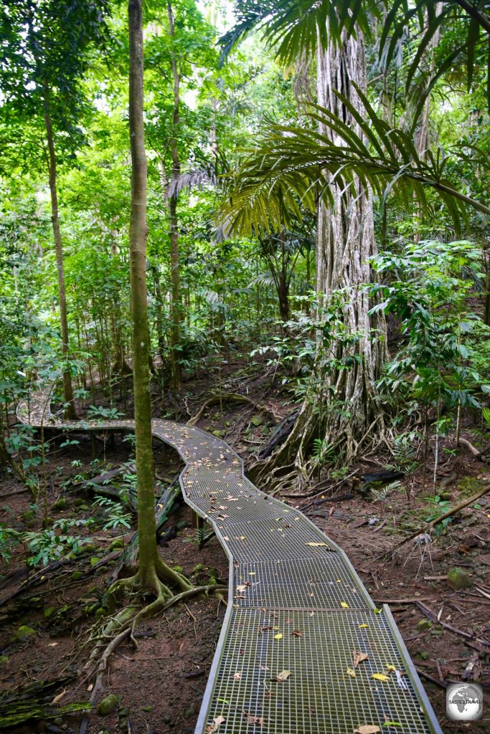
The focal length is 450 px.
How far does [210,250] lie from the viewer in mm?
9289

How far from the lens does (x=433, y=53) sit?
571 centimetres

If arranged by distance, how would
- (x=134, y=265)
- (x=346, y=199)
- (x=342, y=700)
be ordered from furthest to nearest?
(x=346, y=199) > (x=134, y=265) > (x=342, y=700)

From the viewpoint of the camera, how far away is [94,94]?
7.63 m

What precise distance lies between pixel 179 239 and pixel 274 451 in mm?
5443

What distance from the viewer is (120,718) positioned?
2.32 m

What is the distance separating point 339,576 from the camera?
9.75 ft

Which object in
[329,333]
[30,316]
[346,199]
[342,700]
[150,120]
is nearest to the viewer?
[342,700]

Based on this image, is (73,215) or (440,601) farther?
(73,215)

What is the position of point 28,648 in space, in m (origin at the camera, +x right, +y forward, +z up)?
(-1.73, 3.62, -2.25)

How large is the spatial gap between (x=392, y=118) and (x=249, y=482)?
5463 millimetres

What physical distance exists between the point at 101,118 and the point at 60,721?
9.64 m

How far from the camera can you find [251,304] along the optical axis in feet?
39.3

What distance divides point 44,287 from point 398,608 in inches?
473

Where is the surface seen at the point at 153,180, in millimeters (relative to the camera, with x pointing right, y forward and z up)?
(-2026, 10062, 4157)

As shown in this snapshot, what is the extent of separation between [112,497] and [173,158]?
657cm

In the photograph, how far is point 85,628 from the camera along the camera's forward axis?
3.70 meters

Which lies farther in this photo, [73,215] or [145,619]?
[73,215]

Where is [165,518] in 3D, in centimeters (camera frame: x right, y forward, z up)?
(-93, 527, -177)

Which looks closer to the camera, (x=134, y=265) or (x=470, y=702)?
(x=470, y=702)

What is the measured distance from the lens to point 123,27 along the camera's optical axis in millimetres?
7953

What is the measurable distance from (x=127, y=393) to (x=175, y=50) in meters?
7.20

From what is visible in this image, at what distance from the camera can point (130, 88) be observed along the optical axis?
3.23 m
